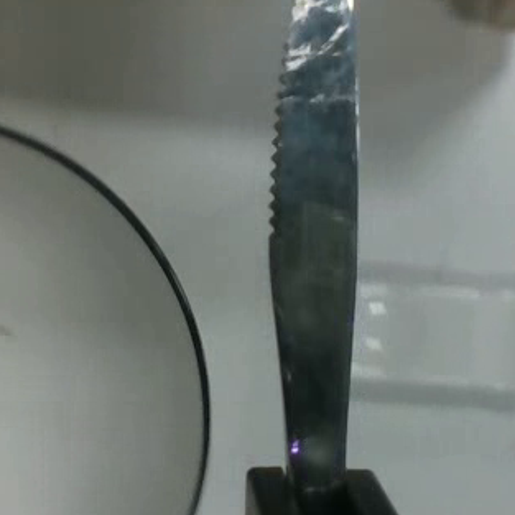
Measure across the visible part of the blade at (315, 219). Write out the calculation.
Actual size ≈ 1.4 cm
Endpoints: (272, 219), (356, 220)
Apparent size = √((356 − 272)² + (220 − 219)²) = 84 px
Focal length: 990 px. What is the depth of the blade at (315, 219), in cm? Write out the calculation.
Distance from the camera = focal length × actual size / apparent size = 990 × 1.4 / 84 = 16.5 cm
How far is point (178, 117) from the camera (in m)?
0.322
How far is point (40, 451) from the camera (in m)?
0.316
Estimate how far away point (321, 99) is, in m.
0.168
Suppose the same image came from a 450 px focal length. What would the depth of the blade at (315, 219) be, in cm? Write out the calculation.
Distance from the camera = focal length × actual size / apparent size = 450 × 1.4 / 84 = 7.5 cm
